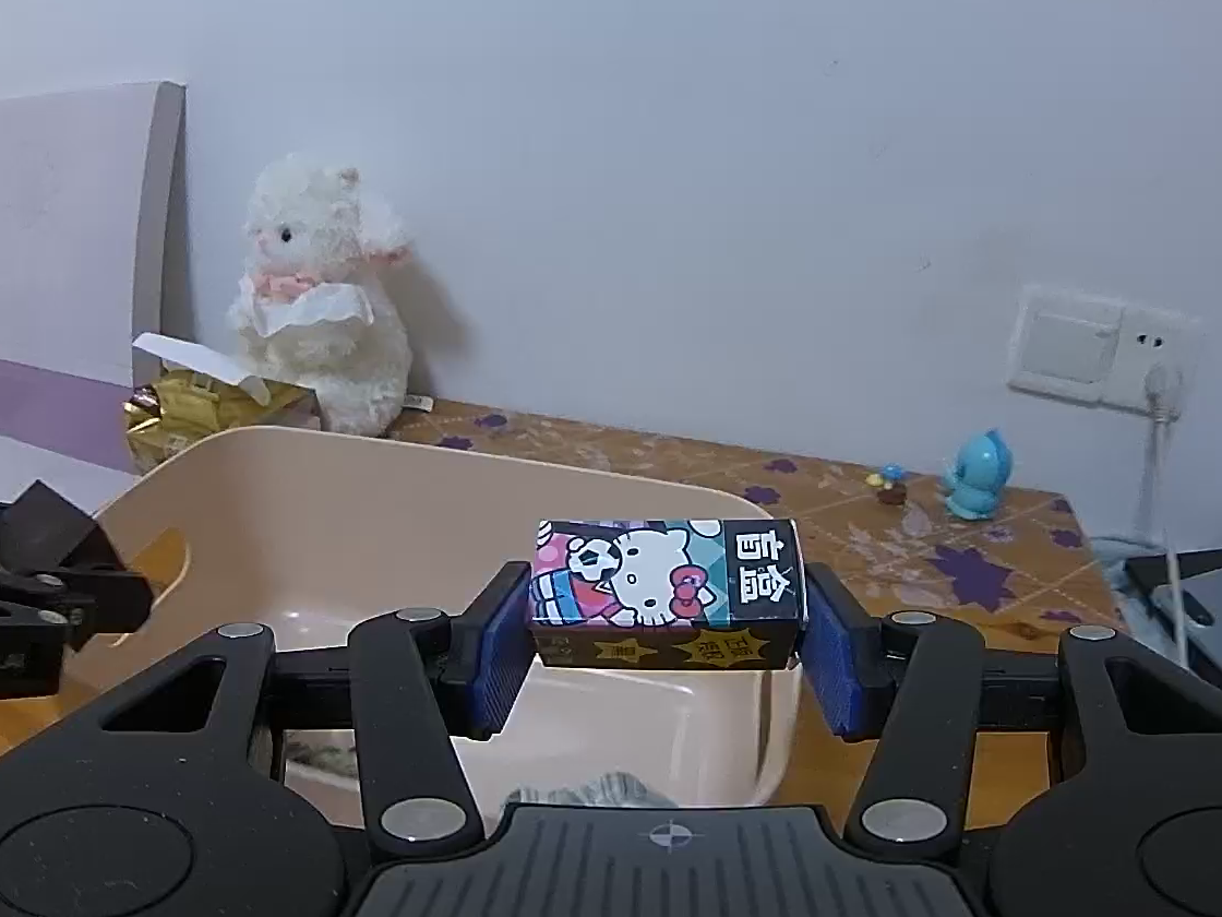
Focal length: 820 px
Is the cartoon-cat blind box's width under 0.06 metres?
yes

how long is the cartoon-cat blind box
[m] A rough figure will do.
0.04

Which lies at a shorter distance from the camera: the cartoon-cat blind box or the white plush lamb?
cartoon-cat blind box

